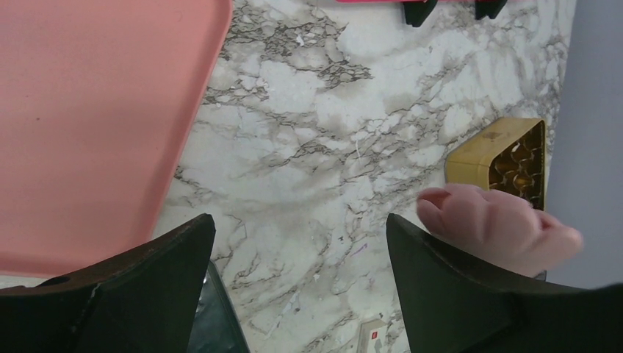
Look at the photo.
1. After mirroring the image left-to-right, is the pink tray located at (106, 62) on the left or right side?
right
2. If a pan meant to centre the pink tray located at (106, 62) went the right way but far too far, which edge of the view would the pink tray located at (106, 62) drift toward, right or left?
right
